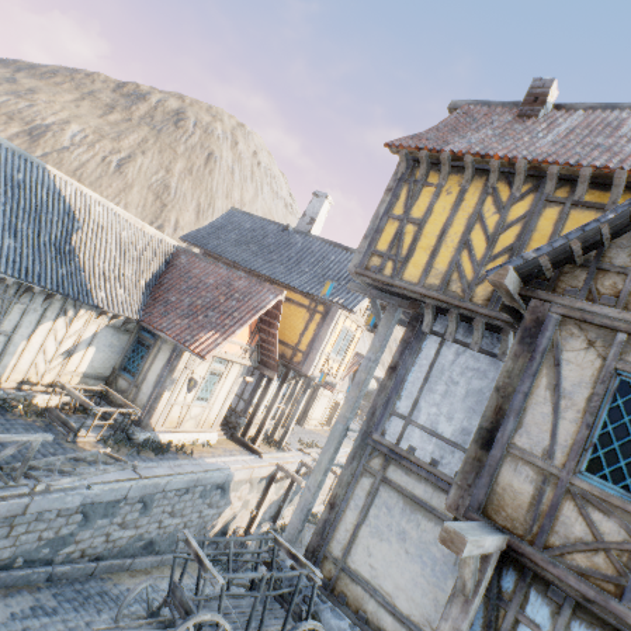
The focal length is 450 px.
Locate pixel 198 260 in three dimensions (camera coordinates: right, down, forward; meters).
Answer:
(-4.61, -2.20, 17.41)

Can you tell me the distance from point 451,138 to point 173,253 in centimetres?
1186

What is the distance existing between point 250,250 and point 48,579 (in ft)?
48.2

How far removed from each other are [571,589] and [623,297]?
3.39 m

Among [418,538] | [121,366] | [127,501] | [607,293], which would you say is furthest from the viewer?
[121,366]

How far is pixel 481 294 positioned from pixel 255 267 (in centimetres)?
1321

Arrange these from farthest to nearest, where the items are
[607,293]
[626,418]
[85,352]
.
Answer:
[85,352] → [607,293] → [626,418]

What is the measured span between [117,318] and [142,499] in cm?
552

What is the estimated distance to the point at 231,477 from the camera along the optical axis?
625 inches

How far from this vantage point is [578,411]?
5617 mm

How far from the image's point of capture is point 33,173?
12181 mm

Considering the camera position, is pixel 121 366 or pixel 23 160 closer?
pixel 23 160

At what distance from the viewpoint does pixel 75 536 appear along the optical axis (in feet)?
34.7

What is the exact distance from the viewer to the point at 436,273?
9018 mm

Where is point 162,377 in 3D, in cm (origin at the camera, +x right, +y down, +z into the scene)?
(-492, 193, 1438)

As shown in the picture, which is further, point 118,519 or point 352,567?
point 118,519

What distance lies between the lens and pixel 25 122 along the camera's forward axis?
71.8 m

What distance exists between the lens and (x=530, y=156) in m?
8.38

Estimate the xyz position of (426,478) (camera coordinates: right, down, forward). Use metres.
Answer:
(2.01, 2.95, 8.54)

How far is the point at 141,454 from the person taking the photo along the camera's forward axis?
13.5m

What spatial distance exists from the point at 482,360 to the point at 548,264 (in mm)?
3066

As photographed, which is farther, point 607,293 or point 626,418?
point 607,293

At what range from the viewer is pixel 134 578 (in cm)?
1258
